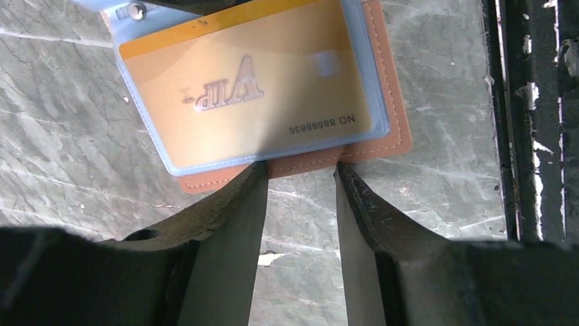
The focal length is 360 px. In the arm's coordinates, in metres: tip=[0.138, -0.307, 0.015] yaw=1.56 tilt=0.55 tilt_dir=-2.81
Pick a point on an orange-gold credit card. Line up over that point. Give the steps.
Orange-gold credit card: pixel (244, 82)
Spot straight below the gripper: (302, 166)
Offset right in the picture: about -0.018 m
Offset up in the picture: about 0.038 m
Picture right, in the arm's axes = (cos(yaw), sin(yaw)) = (cos(1.56), sin(1.56)) = (0.011, 1.000)
Picture up, in the arm's axes = (-sin(yaw), cos(yaw)) = (-1.000, 0.011)
Move = offset right * picture right + offset up * picture up = -0.018 * (0.011, 1.000) + 0.038 * (-1.000, 0.011) = (-0.038, -0.018) m
Goal = tip + move = (0.138, -0.307) + (-0.038, -0.018) = (0.100, -0.325) m
Length of the move = sqrt((-0.038)^2 + (-0.018)^2) = 0.042 m
Lined up to begin with (within 0.02 m)? 0.042 >= 0.02, so no
